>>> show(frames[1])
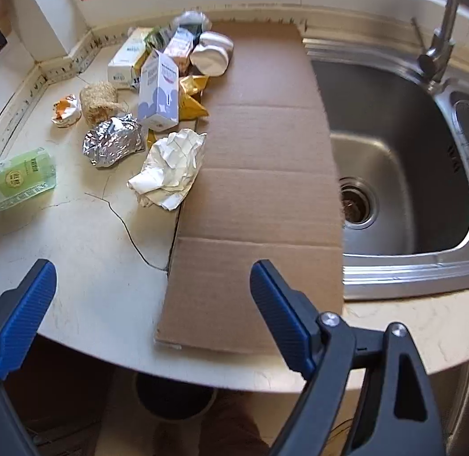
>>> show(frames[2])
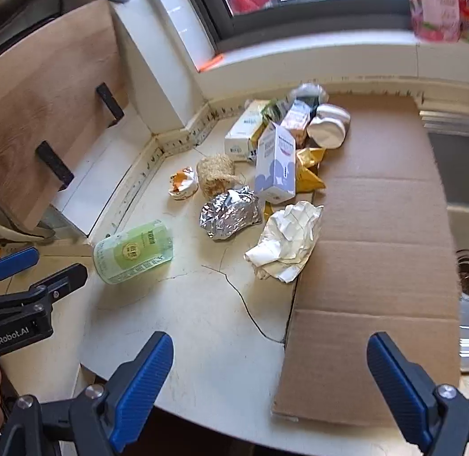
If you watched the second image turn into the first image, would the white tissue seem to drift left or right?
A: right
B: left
B
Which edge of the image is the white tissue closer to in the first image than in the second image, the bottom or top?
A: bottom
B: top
B
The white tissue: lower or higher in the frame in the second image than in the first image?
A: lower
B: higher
A
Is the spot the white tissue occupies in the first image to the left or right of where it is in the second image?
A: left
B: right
A
